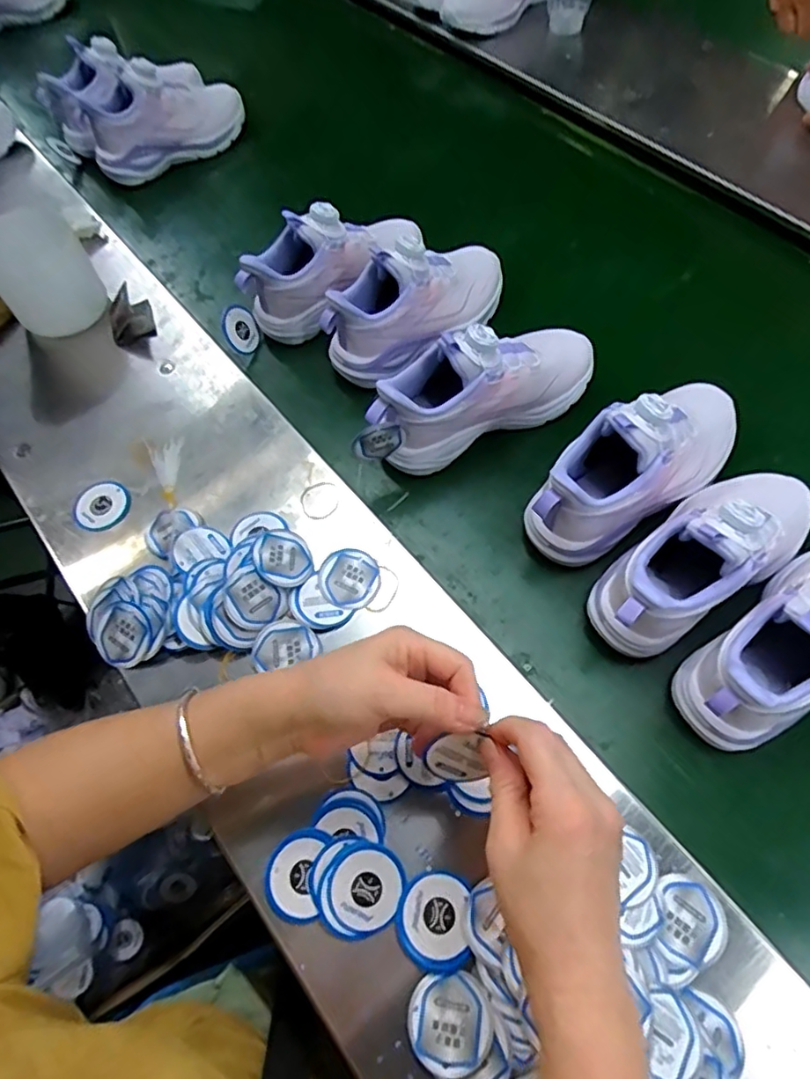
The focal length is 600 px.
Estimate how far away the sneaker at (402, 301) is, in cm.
59.2
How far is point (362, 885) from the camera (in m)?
0.382
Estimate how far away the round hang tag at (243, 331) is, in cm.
63.8
